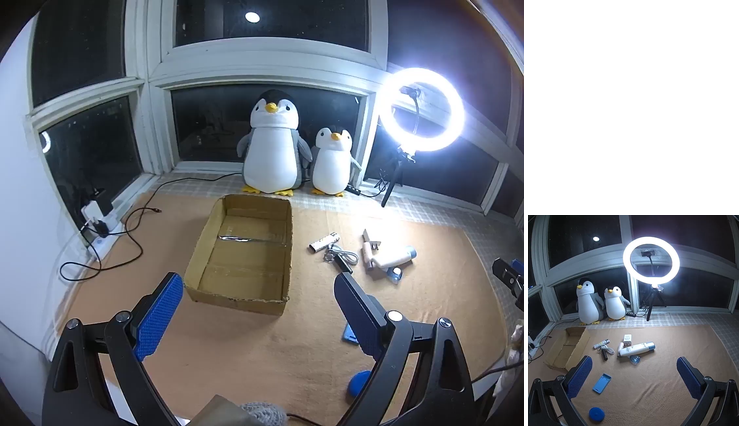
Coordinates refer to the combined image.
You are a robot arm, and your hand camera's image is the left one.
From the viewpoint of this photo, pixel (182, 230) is 474 millimeters away.
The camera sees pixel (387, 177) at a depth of 570 millimeters.
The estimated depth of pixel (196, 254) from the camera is 352 millimeters.
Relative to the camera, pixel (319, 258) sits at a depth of 417 millimeters.
